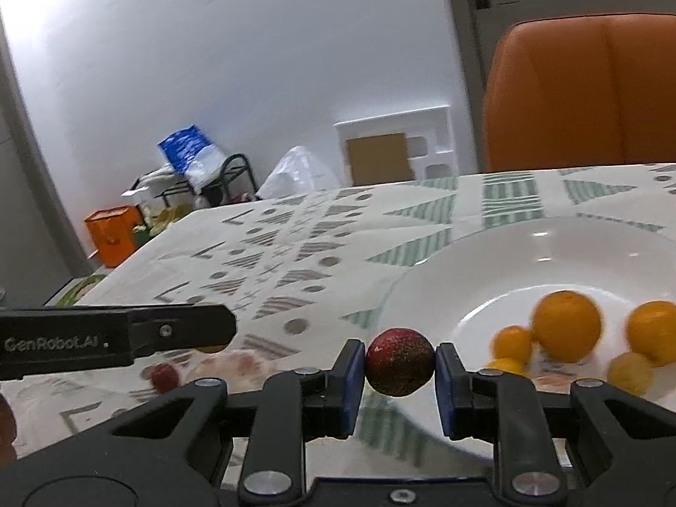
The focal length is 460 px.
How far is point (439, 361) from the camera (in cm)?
11.9
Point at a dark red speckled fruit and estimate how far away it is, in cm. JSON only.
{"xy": [400, 362], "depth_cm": 12.9}
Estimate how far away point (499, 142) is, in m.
0.655
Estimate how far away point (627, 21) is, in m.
0.656
